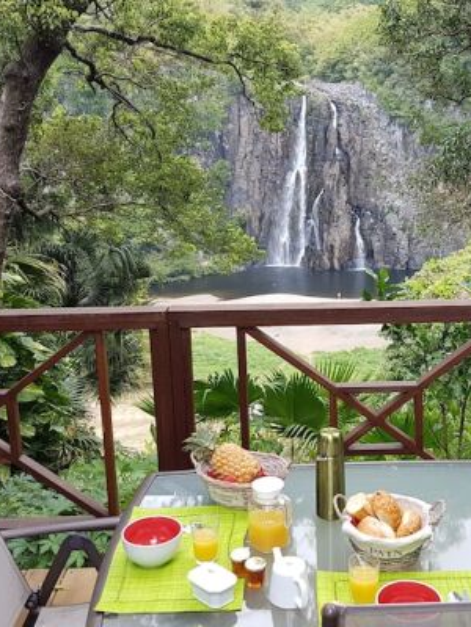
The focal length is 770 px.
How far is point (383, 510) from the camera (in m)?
1.337
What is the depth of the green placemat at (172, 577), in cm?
129.0
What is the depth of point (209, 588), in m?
1.250
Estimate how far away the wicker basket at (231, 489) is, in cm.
154.1
